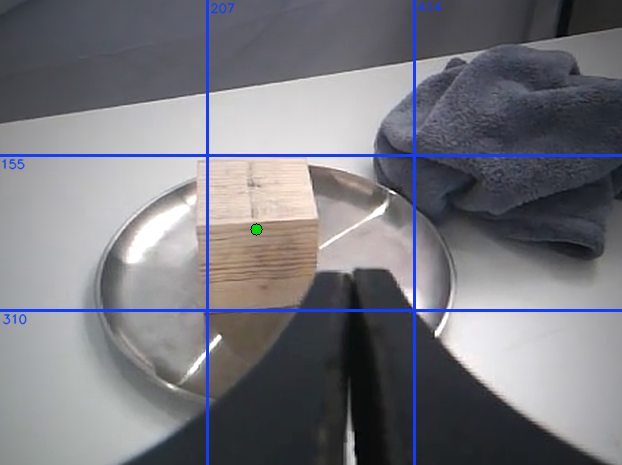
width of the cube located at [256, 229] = 8.1 centimetres
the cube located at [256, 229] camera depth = 45.9 centimetres
